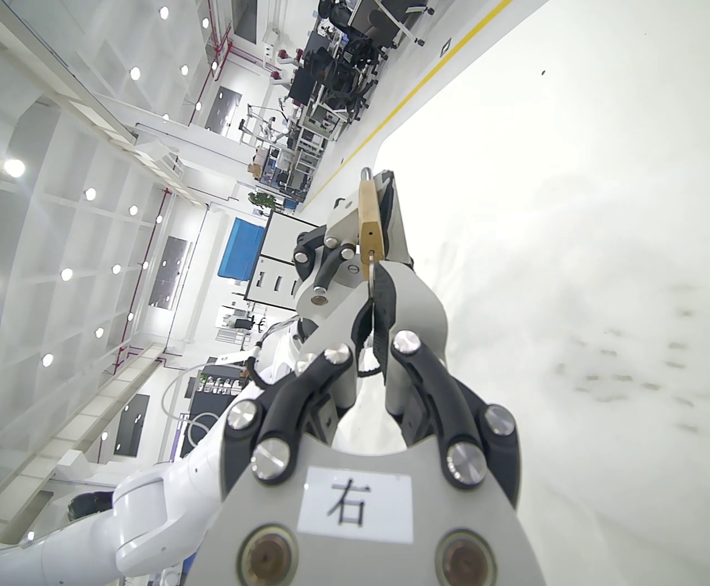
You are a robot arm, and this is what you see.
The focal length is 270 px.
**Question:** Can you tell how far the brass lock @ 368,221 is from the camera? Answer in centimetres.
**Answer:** 12.1 cm.

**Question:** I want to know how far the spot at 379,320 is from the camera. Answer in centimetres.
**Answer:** 11.3 cm.

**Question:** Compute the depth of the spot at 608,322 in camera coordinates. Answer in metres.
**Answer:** 0.149 m.

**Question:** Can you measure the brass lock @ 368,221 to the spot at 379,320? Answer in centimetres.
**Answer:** 4.4 cm.

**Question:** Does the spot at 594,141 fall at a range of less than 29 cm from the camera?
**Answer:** Yes.

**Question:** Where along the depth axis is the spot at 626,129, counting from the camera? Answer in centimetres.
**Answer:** 16.1 cm.

